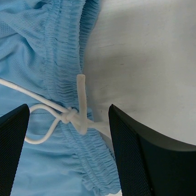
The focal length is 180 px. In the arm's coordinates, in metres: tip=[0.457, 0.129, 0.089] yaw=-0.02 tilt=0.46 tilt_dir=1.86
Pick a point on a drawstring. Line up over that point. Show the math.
Drawstring: pixel (71, 115)
Going straight down, the gripper lands at: (76, 85)
Error right in the picture ~ -0.005 m
Error up in the picture ~ -0.038 m
Picture right, in the arm's axes = (cos(yaw), sin(yaw)) = (cos(-0.02), sin(-0.02)) = (1.000, -0.020)
Picture up, in the arm's axes = (-sin(yaw), cos(yaw)) = (0.020, 1.000)
Move = error right * picture right + error up * picture up = -0.005 * (1.000, -0.020) + (-0.038) * (0.020, 1.000) = (-0.006, -0.038) m
New position = tip + move = (0.457, 0.129) + (-0.006, -0.038) = (0.451, 0.091) m
Distance to move = sqrt((-0.006)**2 + (-0.038)**2) = 0.038 m
Lined up already (within 0.02 m)? 0.038 >= 0.02, so no
